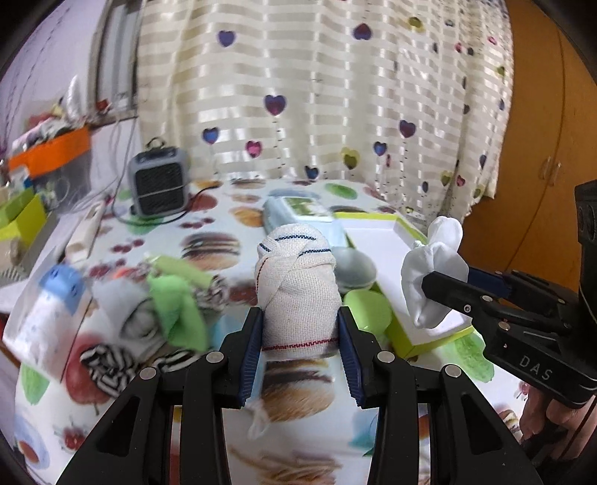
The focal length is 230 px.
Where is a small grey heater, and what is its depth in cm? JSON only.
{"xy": [158, 172], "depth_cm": 33.3}
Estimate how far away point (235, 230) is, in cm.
38.9
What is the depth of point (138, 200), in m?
0.340
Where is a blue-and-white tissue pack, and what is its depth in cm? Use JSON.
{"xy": [293, 209], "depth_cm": 32.7}
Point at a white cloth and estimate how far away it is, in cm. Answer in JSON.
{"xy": [299, 300], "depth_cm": 10.7}
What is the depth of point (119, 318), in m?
0.162
